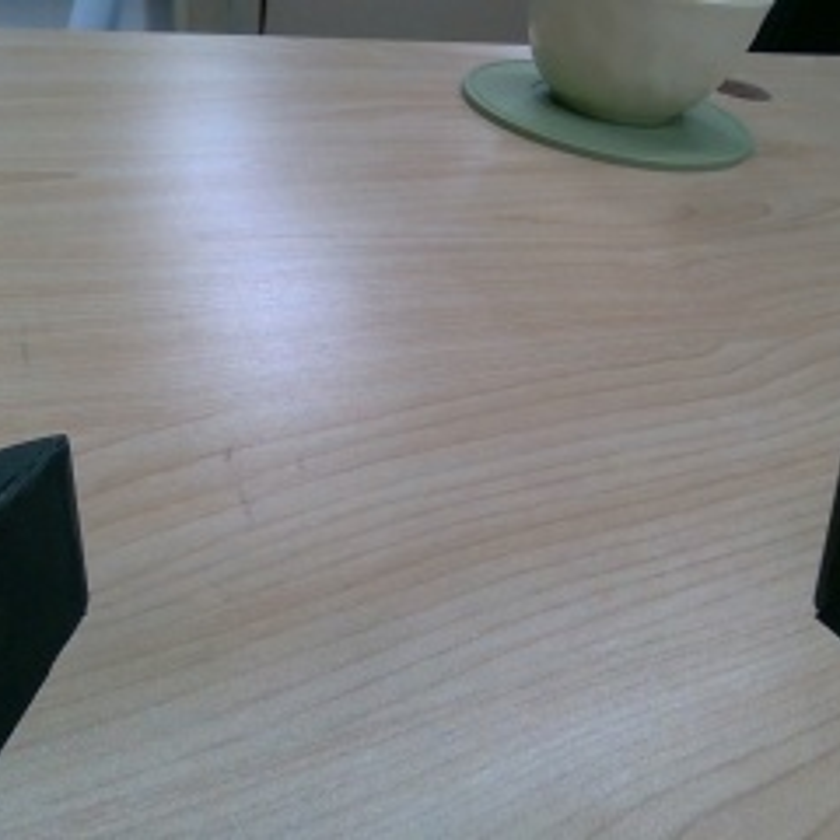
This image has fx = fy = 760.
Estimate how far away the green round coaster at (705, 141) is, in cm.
39.2
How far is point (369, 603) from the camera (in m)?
0.153
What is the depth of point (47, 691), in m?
0.131
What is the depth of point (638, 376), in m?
0.227
